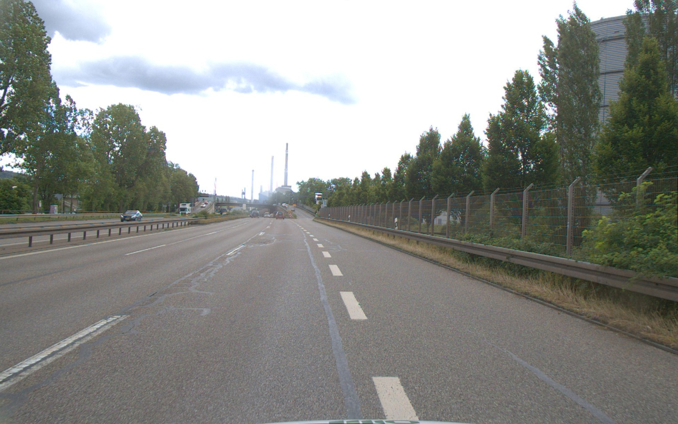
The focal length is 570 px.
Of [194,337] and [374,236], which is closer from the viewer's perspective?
[194,337]

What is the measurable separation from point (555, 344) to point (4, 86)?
63.3m

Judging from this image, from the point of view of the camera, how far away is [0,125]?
62.1 meters

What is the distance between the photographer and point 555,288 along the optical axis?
11013 millimetres

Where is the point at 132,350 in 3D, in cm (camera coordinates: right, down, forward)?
(-231, 147, 620)

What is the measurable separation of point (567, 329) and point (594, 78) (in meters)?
33.2

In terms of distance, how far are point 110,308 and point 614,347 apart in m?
7.11

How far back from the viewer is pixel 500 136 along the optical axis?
2253 cm

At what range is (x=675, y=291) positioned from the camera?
24.9ft

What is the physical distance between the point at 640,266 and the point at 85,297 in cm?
897

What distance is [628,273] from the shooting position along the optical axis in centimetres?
856

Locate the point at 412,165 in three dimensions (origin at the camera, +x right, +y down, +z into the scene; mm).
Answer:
(4610, -2777, 38618)

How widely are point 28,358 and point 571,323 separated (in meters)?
6.95

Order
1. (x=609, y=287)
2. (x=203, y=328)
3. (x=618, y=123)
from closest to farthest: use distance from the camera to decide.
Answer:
(x=203, y=328)
(x=609, y=287)
(x=618, y=123)

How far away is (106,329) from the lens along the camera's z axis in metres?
7.35

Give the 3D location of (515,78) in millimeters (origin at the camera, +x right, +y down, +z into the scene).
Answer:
(6865, -4954, 22870)

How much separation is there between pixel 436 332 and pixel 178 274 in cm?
817

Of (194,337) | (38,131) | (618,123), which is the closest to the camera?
(194,337)

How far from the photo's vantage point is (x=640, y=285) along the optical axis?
8.42 m

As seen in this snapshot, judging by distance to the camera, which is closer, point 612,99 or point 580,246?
point 580,246

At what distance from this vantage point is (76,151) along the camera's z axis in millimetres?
79629

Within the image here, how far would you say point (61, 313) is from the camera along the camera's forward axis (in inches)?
328

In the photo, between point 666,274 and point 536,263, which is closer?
point 666,274
